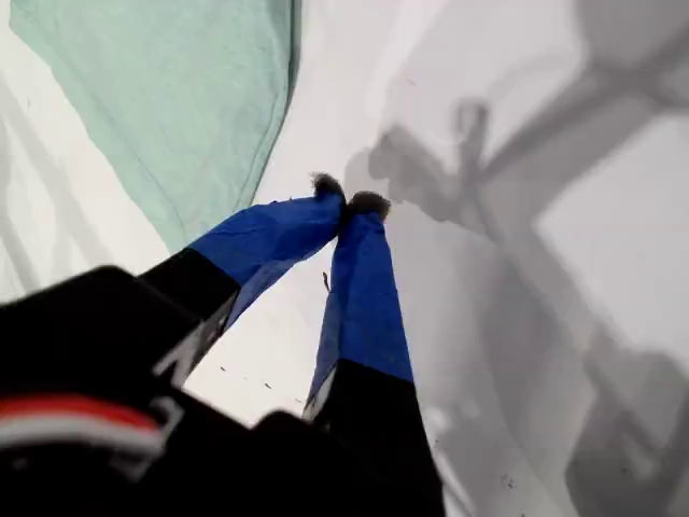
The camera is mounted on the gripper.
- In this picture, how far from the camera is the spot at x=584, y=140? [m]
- ~0.133 m
